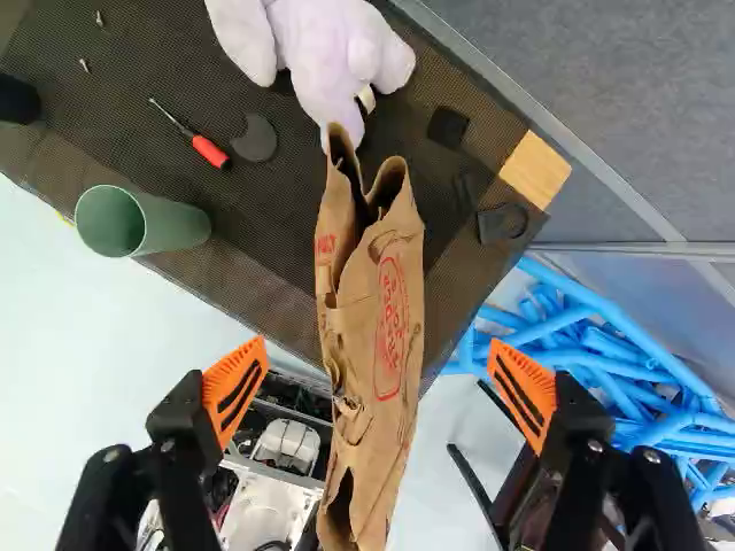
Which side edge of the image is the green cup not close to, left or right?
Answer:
right
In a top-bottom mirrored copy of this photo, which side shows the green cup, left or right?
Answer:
left
